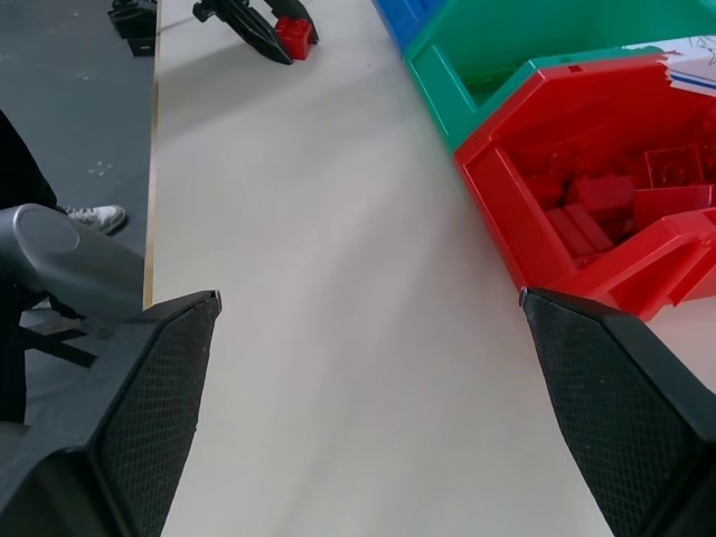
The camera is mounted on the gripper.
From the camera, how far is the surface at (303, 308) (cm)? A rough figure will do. 24 cm
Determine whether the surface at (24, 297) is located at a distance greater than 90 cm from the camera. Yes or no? No
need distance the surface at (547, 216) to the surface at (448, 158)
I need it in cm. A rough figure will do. 10 cm
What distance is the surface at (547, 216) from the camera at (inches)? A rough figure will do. 9 in
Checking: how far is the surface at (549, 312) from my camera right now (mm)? 90 mm
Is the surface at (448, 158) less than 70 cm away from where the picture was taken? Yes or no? Yes
